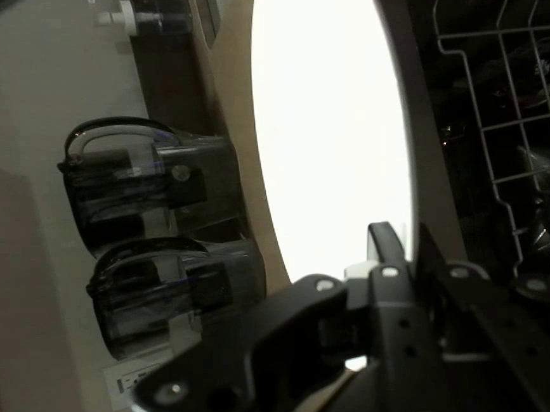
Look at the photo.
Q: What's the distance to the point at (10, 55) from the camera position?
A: 34.3 inches
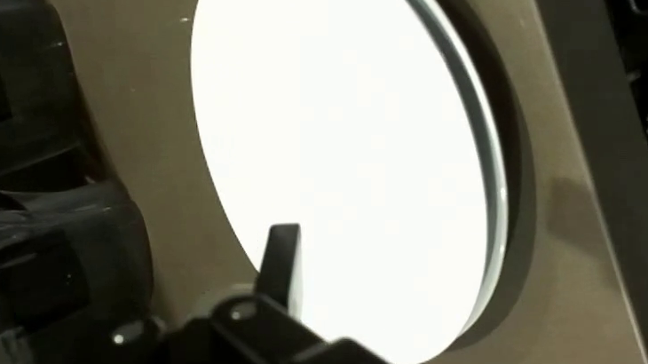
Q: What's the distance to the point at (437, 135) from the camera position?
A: 9.1 inches
